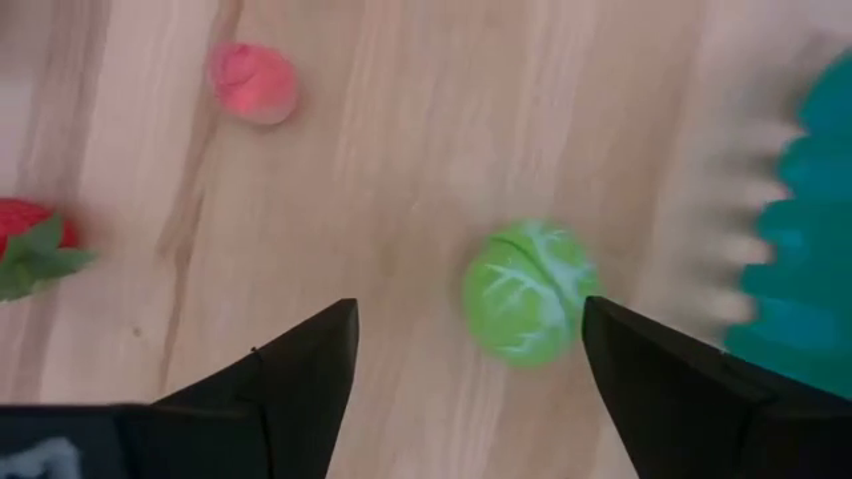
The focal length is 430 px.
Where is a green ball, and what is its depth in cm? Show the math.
Position in the image: (530, 278)
Edges: (492, 353), (565, 229)
Apparent size = √((565 − 492)² + (353 − 229)²) = 144 px
Physical size ≈ 5.1 cm
Depth = focal length × physical size / apparent size = 430 × 5.1 / 144 = 15.2 cm
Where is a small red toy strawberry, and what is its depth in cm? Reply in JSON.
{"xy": [43, 257], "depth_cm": 15.3}
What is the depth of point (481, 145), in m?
0.179
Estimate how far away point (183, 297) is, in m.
0.174
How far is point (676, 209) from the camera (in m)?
0.187
